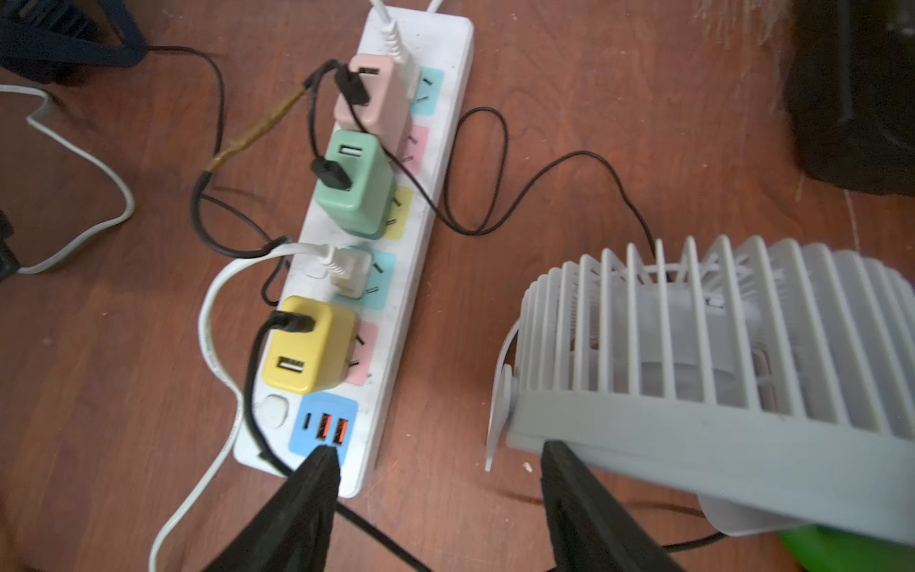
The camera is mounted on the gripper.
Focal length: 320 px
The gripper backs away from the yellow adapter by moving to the right.
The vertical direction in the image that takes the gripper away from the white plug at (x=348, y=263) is down.
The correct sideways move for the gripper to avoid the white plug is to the right.
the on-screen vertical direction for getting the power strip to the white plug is down
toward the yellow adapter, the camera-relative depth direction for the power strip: closer
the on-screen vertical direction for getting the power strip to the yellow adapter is down
